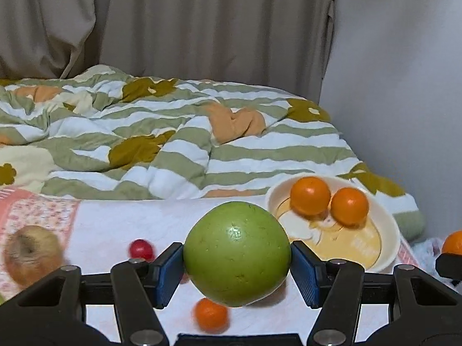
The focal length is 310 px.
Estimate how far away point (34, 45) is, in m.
1.074
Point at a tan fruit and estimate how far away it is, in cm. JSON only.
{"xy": [32, 253], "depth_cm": 25.8}
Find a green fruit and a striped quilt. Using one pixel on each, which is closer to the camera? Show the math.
Green fruit: pixel (238, 249), depth: about 12.8 cm
Striped quilt: pixel (104, 133), depth: about 85.2 cm
Compare the depths: 12.8 < 85.2
Answer: green fruit
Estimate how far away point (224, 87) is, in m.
1.314
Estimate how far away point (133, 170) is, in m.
0.707
